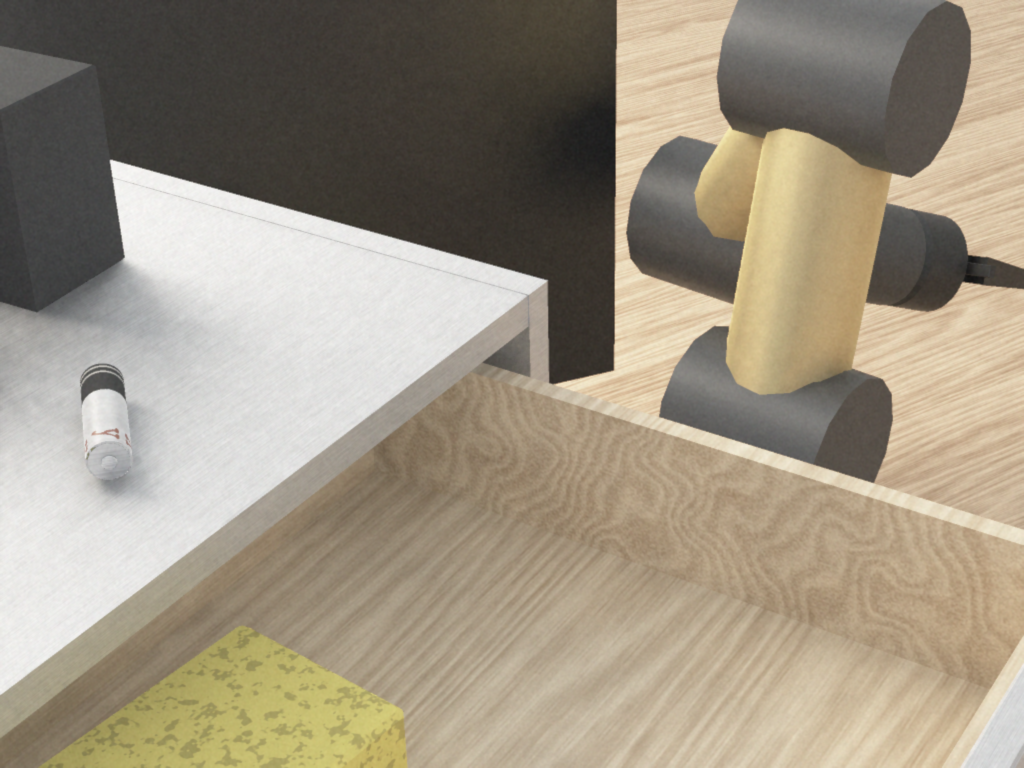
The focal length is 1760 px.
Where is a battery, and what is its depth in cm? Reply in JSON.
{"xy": [105, 422], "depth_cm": 55.1}
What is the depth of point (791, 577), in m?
0.616
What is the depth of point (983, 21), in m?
2.273
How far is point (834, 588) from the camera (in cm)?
60.8
